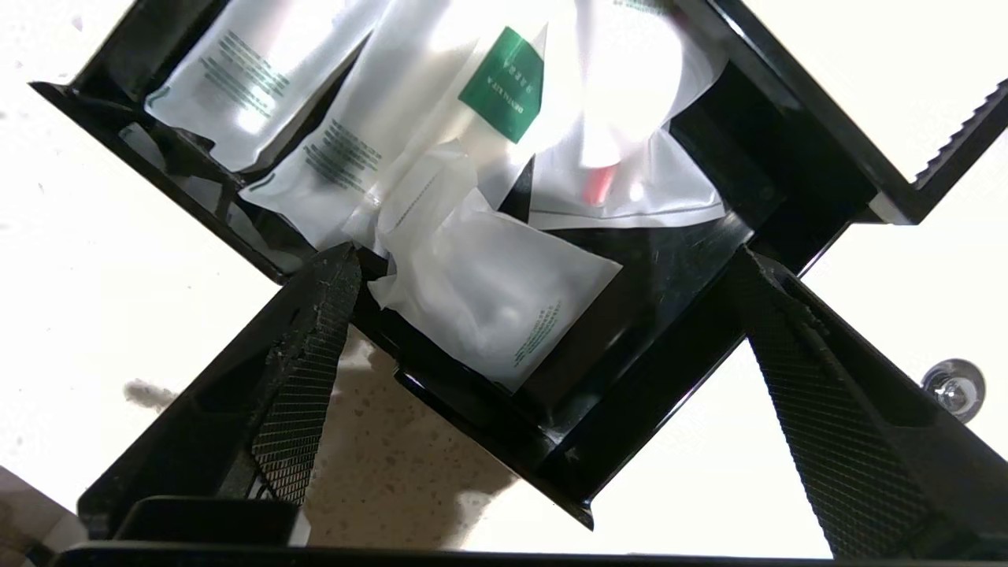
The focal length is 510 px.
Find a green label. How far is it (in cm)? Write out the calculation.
Location: (504, 83)
Opposite edges: (487, 121), (535, 49)
Size in the image = sqrt((535 - 487)^2 + (121 - 49)^2) = 87 px
Physical size: about 2.9 cm
Distance from the camera = focal length * physical size / size in the image = 510 * 2.9 / 87 = 17.0 cm
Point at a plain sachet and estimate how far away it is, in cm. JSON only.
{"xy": [487, 299], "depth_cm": 17.7}
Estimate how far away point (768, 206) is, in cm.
19.9
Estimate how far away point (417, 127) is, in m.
0.173
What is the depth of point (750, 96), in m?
0.163
